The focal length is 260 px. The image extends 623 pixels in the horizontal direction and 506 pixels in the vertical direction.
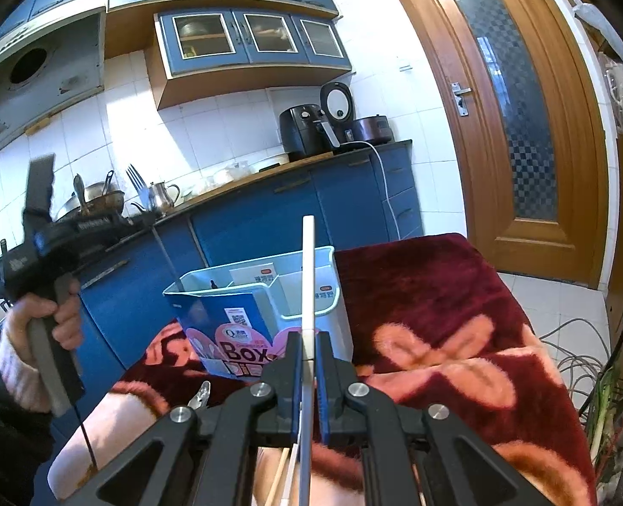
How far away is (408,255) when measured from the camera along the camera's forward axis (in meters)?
0.43

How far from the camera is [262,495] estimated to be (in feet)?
0.42

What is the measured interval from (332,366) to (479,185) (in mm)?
1399

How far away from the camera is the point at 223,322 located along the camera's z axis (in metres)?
0.23

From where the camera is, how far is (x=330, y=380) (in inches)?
3.28

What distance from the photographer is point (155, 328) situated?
61.8 centimetres

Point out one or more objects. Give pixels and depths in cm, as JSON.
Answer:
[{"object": "box", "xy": [259, 306], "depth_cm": 20.8}, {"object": "flat white stick-like utensil", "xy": [308, 276], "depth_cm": 13.9}]

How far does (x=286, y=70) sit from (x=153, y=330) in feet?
4.26

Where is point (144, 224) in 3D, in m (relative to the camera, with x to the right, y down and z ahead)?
(-0.181, -0.034, 0.241)

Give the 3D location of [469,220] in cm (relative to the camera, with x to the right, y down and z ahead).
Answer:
(86.9, -19.1, 124.2)

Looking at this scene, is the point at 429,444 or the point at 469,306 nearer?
the point at 429,444

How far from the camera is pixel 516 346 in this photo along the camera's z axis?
196mm

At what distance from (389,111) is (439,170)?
1.477ft

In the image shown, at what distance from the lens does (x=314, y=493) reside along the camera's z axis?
12.5 centimetres

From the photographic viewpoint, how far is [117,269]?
54.4cm

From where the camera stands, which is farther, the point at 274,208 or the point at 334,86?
the point at 334,86

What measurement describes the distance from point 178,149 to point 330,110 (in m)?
0.86

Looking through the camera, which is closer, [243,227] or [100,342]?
[100,342]
